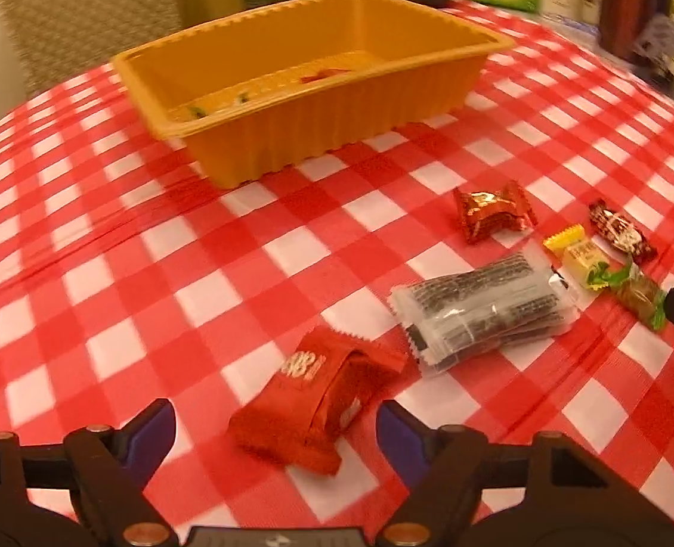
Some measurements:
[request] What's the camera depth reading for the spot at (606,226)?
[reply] Approx. 23.8 cm
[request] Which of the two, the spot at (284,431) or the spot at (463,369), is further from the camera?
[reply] The spot at (463,369)
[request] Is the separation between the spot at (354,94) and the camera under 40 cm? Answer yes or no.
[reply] Yes
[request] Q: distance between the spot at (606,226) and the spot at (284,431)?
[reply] Approx. 22.2 cm
